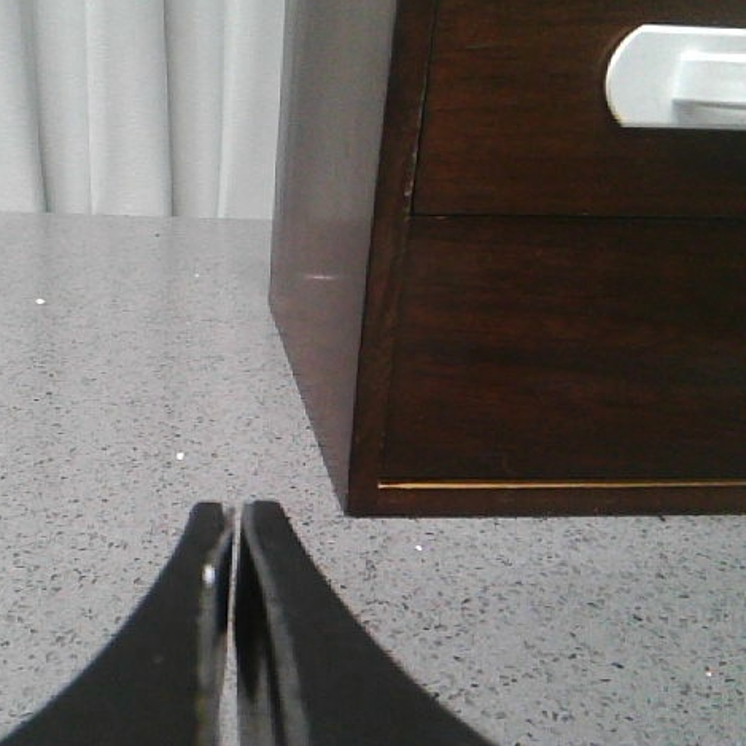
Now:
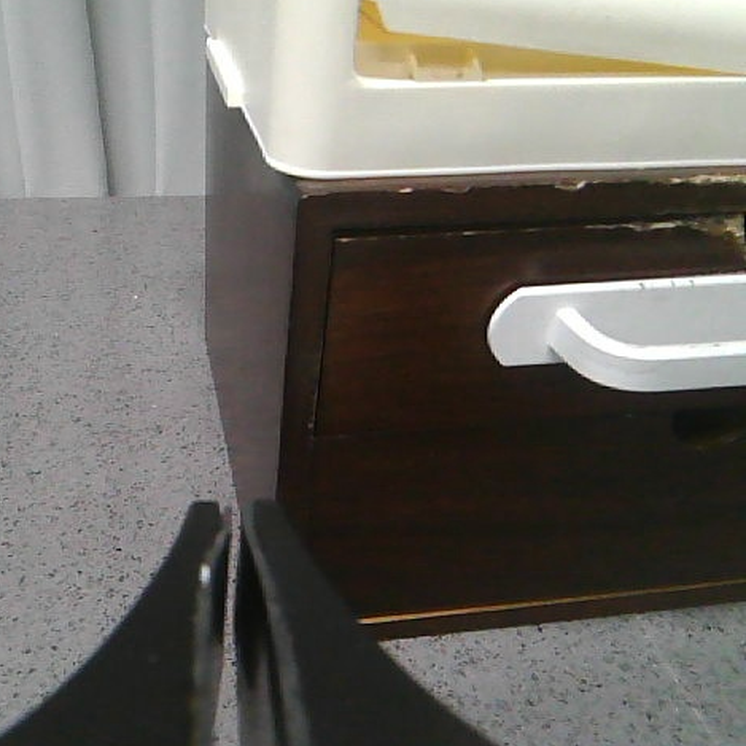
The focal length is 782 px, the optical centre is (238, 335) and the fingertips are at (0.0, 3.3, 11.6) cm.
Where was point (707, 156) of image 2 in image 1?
out of view
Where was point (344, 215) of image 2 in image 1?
out of view
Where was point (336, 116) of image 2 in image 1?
out of view
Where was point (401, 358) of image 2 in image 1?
[509, 112]
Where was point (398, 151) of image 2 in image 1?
out of view
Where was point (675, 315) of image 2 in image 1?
out of view
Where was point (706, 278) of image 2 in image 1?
out of view
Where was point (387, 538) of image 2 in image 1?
[488, 366]
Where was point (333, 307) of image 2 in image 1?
[438, 35]
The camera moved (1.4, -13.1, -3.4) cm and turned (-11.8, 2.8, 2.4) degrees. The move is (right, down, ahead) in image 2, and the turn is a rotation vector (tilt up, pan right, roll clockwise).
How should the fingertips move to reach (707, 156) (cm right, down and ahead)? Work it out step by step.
Match in image 1: out of view, so can't triangulate
Depth by eye ≈ 24.8 cm
Right of the camera ≈ 14.7 cm
Down from the camera ≈ -5.6 cm
From the fingertips = (right, down, depth) − fingertips = (14.7, -5.6, 24.8) − (0.0, 3.3, 11.6) = (14.7, -8.9, 13.2) cm
If I closed now, would that point be between the fingertips? no
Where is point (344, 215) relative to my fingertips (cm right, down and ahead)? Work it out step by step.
Match in image 1: out of view, so can't triangulate
Depth by eye ≈ 23.7 cm
Right of the camera = (x − centre x) × depth / focal length = (344 − 238) × 23.7 / 782 = 3.2 cm
Down from the camera = (y − centre y) × depth / focal length = (215 − 335) × 23.7 / 782 = -3.6 cm
From the fingertips = (right, down, depth) − fingertips = (3.2, -3.6, 23.7) − (0.0, 3.3, 11.6) = (3.2, -6.9, 12.1) cm
If I closed now, would that point be between the fingertips? no
